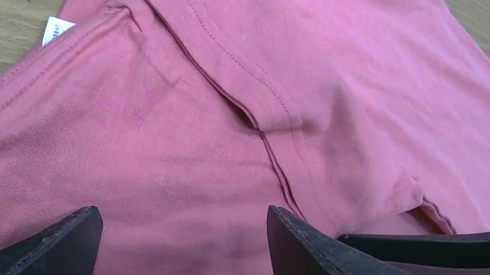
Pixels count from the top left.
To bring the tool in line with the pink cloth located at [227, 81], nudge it right.
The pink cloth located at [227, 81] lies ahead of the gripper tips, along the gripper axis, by 2.6 inches.
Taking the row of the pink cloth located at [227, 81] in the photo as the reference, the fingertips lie below it.
